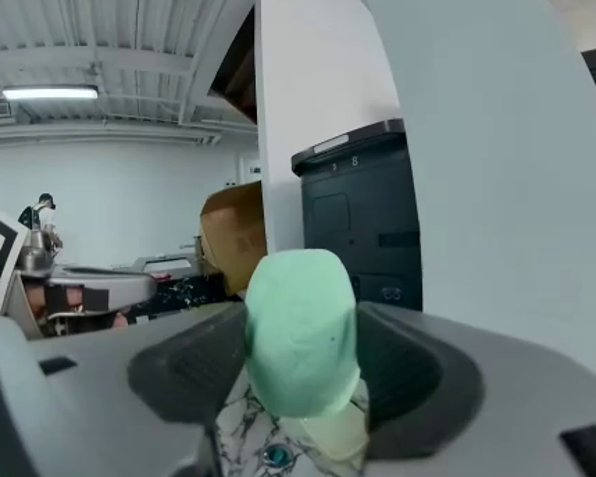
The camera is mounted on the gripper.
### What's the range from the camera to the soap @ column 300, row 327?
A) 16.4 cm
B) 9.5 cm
B

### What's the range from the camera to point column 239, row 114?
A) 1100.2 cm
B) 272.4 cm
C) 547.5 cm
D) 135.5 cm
B

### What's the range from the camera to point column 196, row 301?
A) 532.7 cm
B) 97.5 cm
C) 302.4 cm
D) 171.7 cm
B

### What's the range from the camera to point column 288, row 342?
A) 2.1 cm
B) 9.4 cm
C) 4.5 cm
B

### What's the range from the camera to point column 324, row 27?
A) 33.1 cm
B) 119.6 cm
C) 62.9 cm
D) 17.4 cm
B

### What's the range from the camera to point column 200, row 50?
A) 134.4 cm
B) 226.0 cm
A

